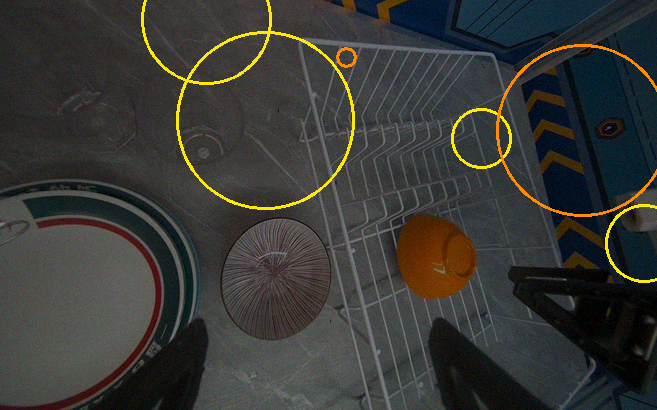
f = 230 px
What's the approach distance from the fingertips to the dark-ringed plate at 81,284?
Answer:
3.7 inches
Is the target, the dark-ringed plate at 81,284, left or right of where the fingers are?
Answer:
left
